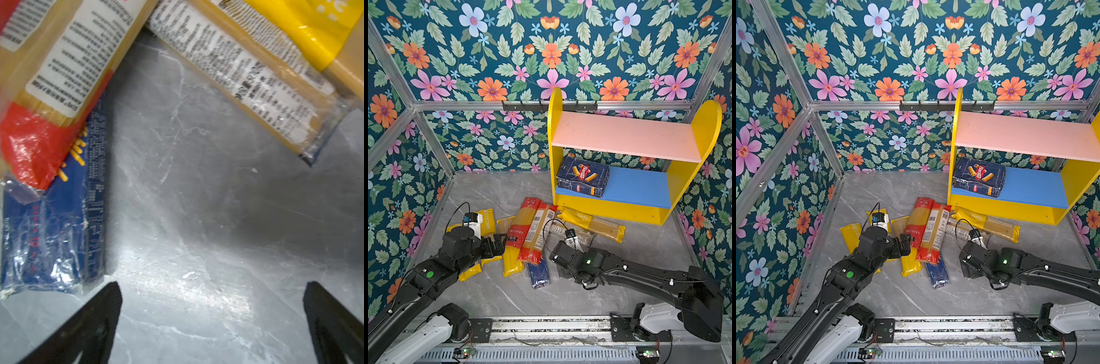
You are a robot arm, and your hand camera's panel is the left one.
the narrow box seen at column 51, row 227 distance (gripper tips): 0.14 m
